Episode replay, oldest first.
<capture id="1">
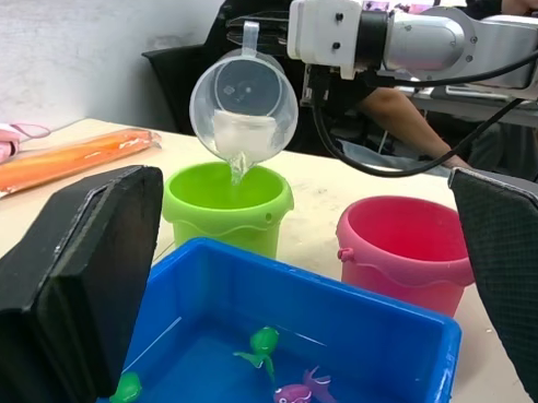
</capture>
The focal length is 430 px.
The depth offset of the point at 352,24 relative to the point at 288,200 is -55 millimeters.
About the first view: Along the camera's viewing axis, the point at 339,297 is 277 millimeters out.
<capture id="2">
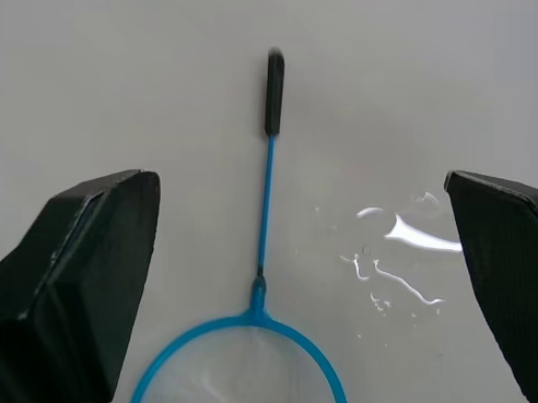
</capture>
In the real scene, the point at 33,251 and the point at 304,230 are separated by 96 millimeters, point to point.
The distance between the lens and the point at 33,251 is 63 millimeters.
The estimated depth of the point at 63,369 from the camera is 61 millimeters.
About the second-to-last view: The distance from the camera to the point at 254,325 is 315 millimeters.
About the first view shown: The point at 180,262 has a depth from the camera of 304 millimeters.
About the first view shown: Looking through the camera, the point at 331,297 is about 280 millimeters away.
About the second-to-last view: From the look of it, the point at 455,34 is 310 millimeters from the camera.
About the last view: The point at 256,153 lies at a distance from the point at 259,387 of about 79 millimeters.
